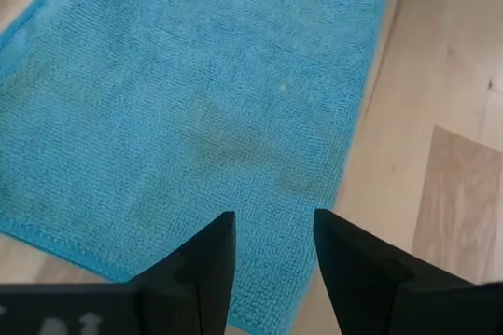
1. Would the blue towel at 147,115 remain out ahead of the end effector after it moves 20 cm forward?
No
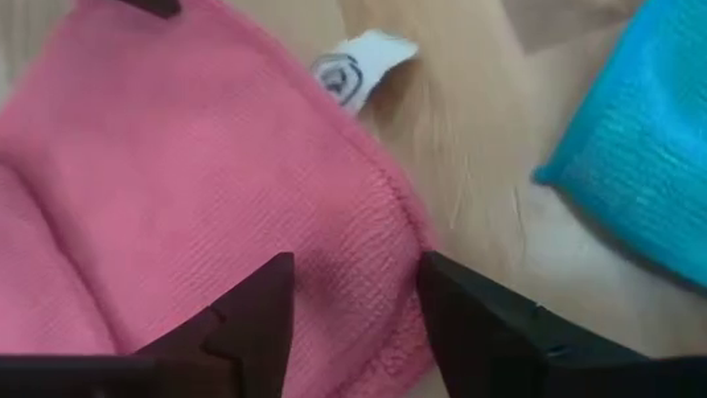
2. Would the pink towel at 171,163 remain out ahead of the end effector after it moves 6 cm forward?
No
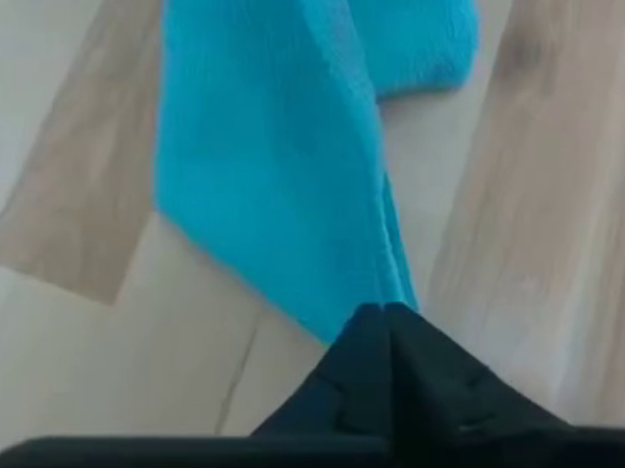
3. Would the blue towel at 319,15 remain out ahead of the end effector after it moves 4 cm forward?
Yes
